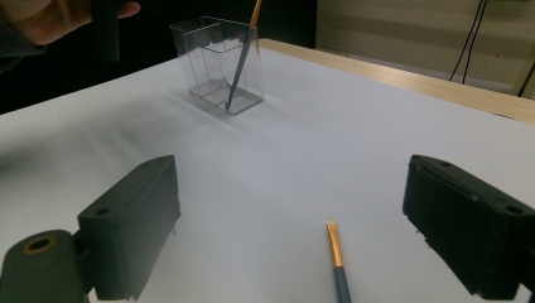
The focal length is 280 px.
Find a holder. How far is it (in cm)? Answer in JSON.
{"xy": [217, 62], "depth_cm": 32.6}
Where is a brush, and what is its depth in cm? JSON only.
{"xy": [338, 259], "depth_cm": 18.5}
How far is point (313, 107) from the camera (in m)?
0.358
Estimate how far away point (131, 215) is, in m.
0.064
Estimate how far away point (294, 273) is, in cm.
18.8
